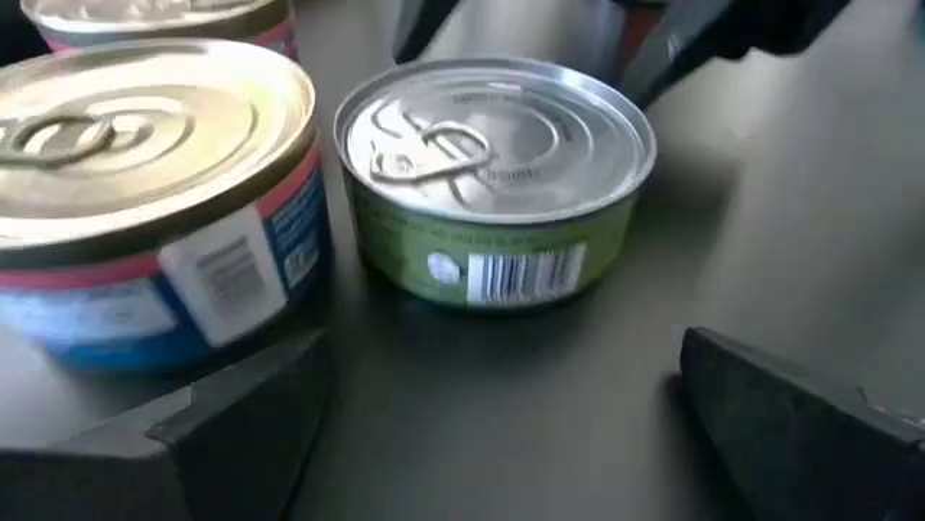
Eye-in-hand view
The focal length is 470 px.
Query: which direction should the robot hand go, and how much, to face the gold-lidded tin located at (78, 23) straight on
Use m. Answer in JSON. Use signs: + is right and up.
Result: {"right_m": -0.128, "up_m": 0.076}
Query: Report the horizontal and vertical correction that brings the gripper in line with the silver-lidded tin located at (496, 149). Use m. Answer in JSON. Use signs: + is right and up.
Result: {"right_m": -0.003, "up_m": 0.042}
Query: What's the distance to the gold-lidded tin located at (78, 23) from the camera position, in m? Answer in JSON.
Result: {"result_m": 0.141}
